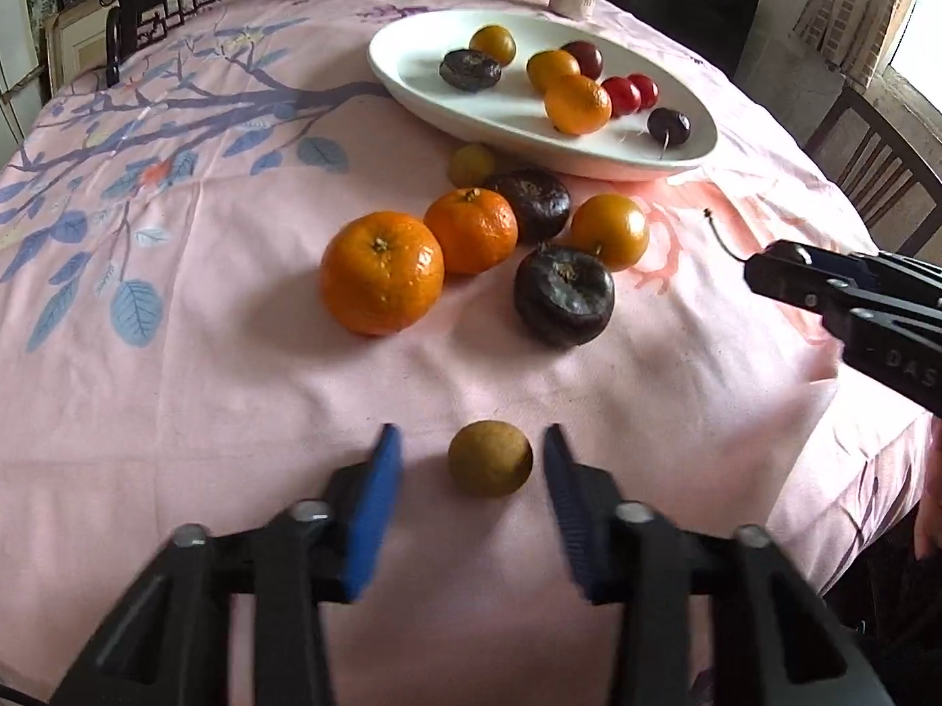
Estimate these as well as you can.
How wide does the small brown longan measure?
2.5 cm.

